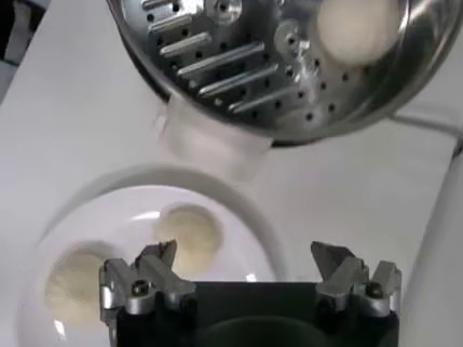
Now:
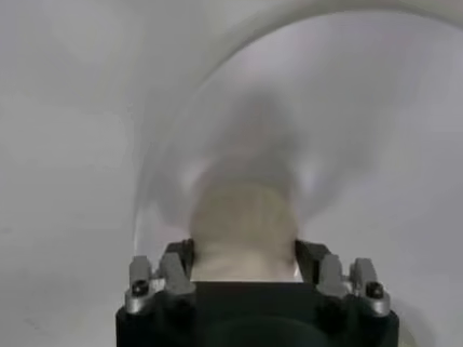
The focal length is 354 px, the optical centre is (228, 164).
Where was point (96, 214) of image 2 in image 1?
[15, 242]
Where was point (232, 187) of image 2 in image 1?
[92, 253]
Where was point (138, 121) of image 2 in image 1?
[56, 198]
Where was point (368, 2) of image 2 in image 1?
[205, 173]
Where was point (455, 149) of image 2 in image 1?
[224, 266]
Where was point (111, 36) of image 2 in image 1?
[58, 147]
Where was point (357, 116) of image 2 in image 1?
[176, 233]
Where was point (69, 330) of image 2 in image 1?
out of view
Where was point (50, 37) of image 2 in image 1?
[23, 136]
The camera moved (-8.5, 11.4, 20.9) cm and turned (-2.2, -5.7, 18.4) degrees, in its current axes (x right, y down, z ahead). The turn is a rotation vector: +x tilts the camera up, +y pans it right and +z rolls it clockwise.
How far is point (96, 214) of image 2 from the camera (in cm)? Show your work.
In image 1: (15, 242)
Lens distortion: small
Corrected for the turn = (15, 242) rotated by (2.2, 5.7, -18.4) degrees = (92, 279)
Disparity in y = 279 - 214 = 65 px
Pixels from centre = 279 - 164 = 115 px
Depth = (focal length * move down - pixels from centre * move ahead) / disparity = (354 * 11.4 - 115 * 20.9) / 65 = (4035.6 - 2403.5) / 65 = 1632.1 / 65 = 25.1 cm
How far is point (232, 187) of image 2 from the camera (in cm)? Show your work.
In image 1: (92, 253)
Lens distortion: small
Corrected for the turn = (92, 253) rotated by (2.2, 5.7, -18.4) degrees = (163, 268)
Disparity in y = 268 - 187 = 81 px
Pixels from centre = 268 - 164 = 104 px
Depth = (focal length * move down - pixels from centre * move ahead) / disparity = (354 * 11.4 - 104 * 20.9) / 81 = (4035.6 - 2173.6) / 81 = 1862 / 81 = 23.0 cm
